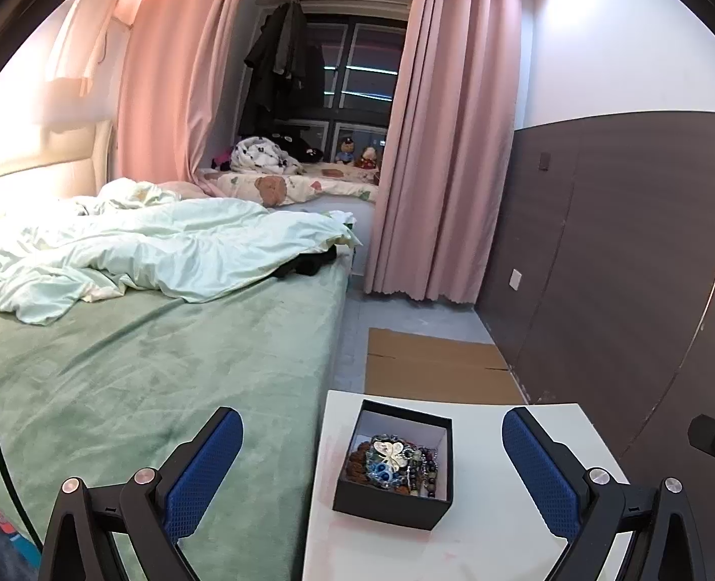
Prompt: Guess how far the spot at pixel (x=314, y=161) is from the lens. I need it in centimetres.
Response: 242.5 centimetres

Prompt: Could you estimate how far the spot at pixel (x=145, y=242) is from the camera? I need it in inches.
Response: 25.4 inches

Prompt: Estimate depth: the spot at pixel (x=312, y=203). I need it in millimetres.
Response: 1766 millimetres

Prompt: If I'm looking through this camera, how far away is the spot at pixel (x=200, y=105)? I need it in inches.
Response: 56.6 inches

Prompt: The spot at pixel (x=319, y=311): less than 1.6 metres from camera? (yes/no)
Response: yes

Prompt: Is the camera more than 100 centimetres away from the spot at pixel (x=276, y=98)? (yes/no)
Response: yes

